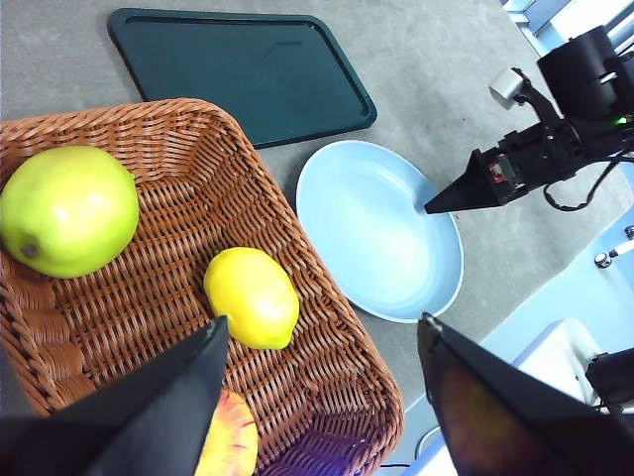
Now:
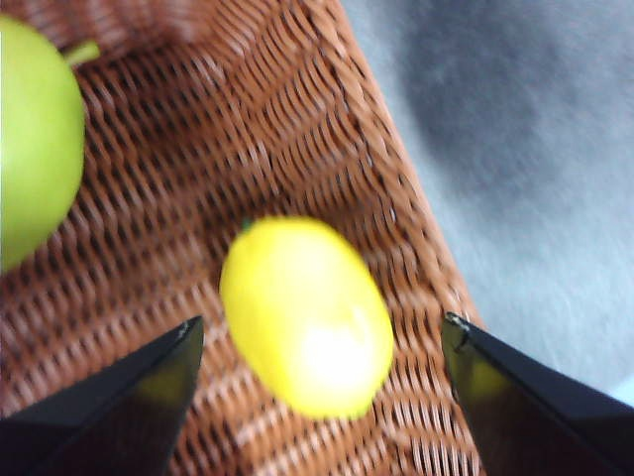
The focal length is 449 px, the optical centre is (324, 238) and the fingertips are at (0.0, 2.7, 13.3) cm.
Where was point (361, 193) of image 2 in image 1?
[275, 239]
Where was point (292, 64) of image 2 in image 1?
[235, 182]
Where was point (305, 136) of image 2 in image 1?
[243, 215]
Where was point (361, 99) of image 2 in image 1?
[271, 192]
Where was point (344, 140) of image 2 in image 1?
[264, 213]
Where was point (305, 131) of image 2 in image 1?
[243, 212]
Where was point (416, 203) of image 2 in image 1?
[303, 237]
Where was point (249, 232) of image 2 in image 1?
[220, 254]
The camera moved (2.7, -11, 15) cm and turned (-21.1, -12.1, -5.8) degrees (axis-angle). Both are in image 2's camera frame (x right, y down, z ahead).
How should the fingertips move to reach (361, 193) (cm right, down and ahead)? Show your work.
Same point in image 1: (275, 239)
Lens distortion: small
Without the rotation = (275, 239) rotated by (21.1, 12.1, 5.8) degrees = (380, 65)
Disparity in y = 65 − 193 = -128 px
Pixels from centre = 65 − 238 = -173 px
Depth = (focal length × move down − pixels from centre × move ahead) / disparity = (449 × (-11) − (-173) × 15) / (-128) = (-4939 − (-2595)) / (-128) = -2344 / (-128) = 18.3 cm
Right of the camera = (x − centre x) × depth / focal length = (361 − 324) × 18.3 / 449 = 1.5 cm
Down from the camera = (y − centre y) × depth / focal length = (193 − 238) × 18.3 / 449 = -1.8 cm
From the fingertips = (right, down, depth) − fingertips = (1.5, -1.8, 18.3) − (0.0, 2.7, 13.3) = (1.5, -4.5, 5.0) cm
Between the fingers? no
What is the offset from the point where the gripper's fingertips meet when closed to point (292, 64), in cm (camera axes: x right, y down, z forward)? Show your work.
Same point in image 1: (235, 182)
Lens distortion: small
Without the rotation = (235, 182) rotated by (21.1, 12.1, 5.8) degrees = (343, -5)
Disparity in y = -5 − 64 = -69 px
Pixels from centre = -5 − 238 = -243 px
Depth = (focal length × move down − pixels from centre × move ahead) / disparity = (449 × (-11) − (-243) × 15) / (-69) = (-4939 − (-3645)) / (-69) = -1294 / (-69) = 18.8 cm
Right of the camera = (x − centre x) × depth / focal length = (292 − 324) × 18.8 / 449 = -1.3 cm
Down from the camera = (y − centre y) × depth / focal length = (64 − 238) × 18.8 / 449 = -7.3 cm
From the fingertips = (right, down, depth) − fingertips = (-1.3, -7.3, 18.8) − (0.0, 2.7, 13.3) = (-1.3, -10.0, 5.5) cm
Between the fingers? no
